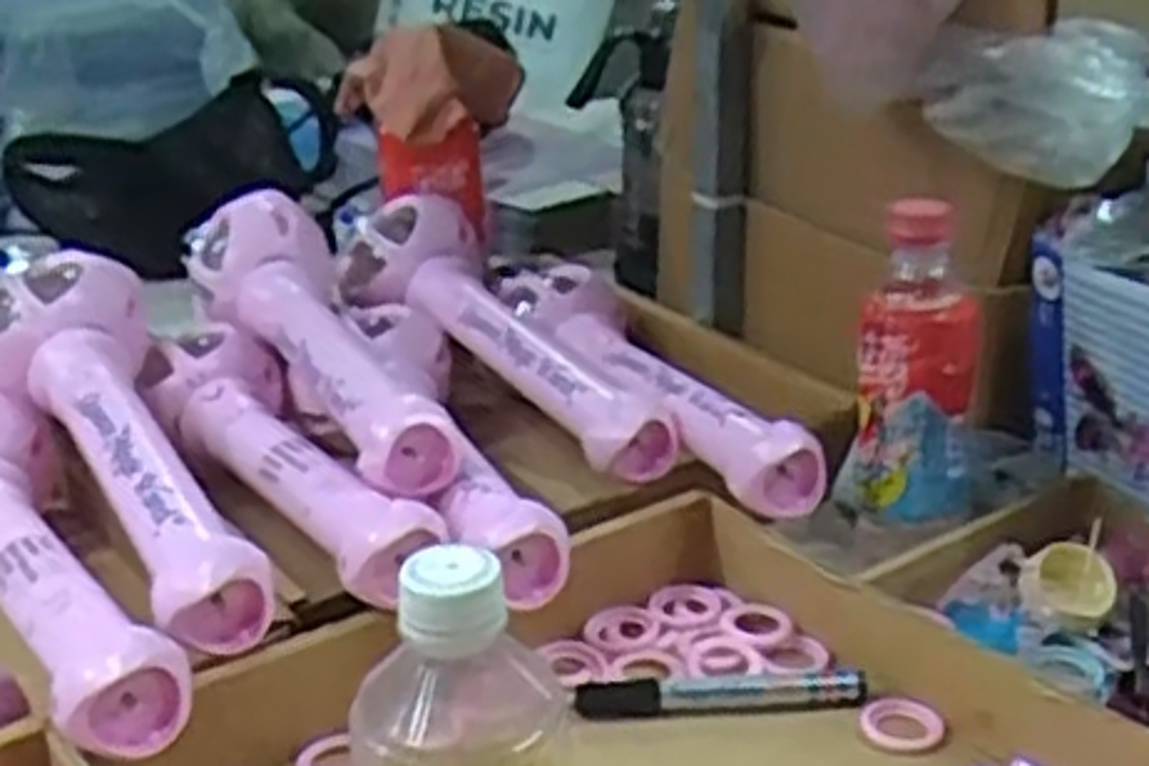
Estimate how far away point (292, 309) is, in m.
0.78
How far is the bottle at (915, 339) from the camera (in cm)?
75.4
